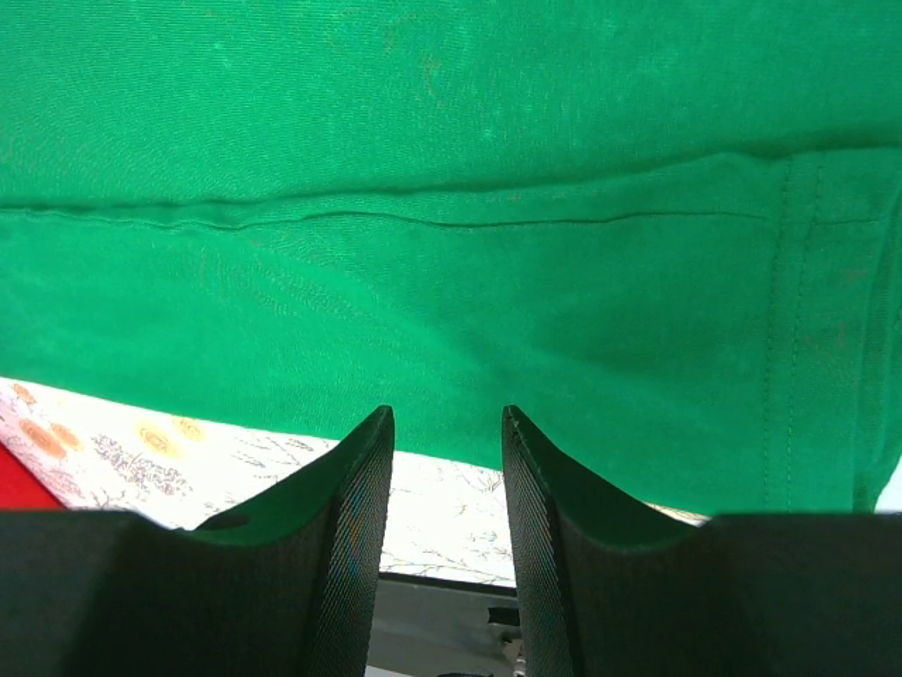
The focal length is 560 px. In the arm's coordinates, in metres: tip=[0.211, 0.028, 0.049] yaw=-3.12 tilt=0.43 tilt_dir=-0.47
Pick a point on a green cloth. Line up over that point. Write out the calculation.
Green cloth: pixel (612, 217)
Spot straight below the gripper: (493, 334)
Error right in the picture ≈ 0.029 m
Error up in the picture ≈ 0.046 m
Picture right, in the arm's axes = (cos(yaw), sin(yaw)) = (cos(-3.12), sin(-3.12)) = (-1.000, -0.022)
Picture up, in the arm's axes = (-sin(yaw), cos(yaw)) = (0.022, -1.000)
Move = error right · picture right + error up · picture up = 0.029 · (-1.000, -0.022) + 0.046 · (0.022, -1.000) = (-0.028, -0.047) m
Target = tip + move = (0.211, 0.028) + (-0.028, -0.047) = (0.183, -0.019) m
Distance to move = √((-0.028)² + (-0.047)²) = 0.055 m
Already lined up (within 0.02 m)? 0.055 ≥ 0.02, so no
